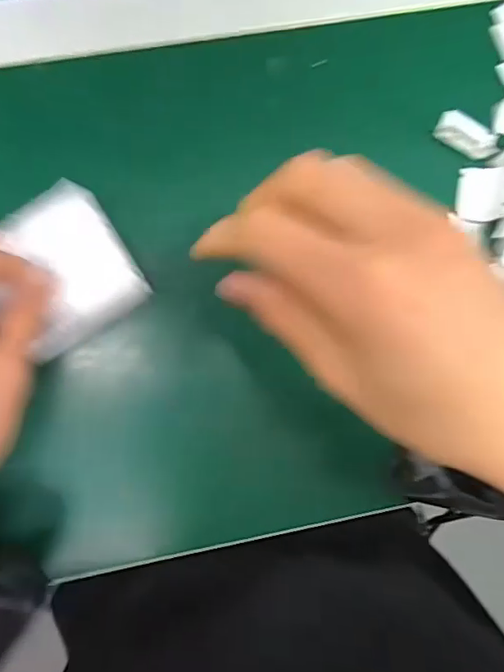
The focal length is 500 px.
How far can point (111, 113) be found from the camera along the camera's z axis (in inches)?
12.26

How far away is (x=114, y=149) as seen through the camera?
322 mm

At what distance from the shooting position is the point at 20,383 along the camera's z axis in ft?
0.754

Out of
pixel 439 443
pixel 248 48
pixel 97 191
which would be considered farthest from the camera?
pixel 97 191

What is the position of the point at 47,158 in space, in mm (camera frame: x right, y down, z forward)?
(-134, -116, 312)

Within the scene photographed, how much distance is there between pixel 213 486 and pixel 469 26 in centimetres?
35.4

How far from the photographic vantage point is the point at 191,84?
302mm

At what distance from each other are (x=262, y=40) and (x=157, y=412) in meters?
0.255

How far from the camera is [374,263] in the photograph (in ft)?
0.542

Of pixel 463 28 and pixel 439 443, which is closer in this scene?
pixel 439 443

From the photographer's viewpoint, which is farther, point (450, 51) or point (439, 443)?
point (450, 51)

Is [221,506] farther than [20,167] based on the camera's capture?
Yes

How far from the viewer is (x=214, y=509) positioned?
0.371 m

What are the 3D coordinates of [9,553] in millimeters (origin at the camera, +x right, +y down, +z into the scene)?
(-128, 114, 260)

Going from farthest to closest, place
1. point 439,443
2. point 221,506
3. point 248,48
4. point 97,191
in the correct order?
point 221,506 → point 97,191 → point 248,48 → point 439,443

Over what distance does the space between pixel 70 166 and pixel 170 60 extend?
9.3cm

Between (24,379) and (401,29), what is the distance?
0.312m

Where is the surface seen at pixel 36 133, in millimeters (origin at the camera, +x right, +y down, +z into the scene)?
(-139, -130, 304)

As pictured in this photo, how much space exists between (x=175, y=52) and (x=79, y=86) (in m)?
0.064

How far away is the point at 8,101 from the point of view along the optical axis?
0.290 metres

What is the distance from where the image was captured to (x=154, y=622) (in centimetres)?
31.2

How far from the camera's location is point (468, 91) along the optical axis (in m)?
0.326

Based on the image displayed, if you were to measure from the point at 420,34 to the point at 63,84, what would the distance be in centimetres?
23.0
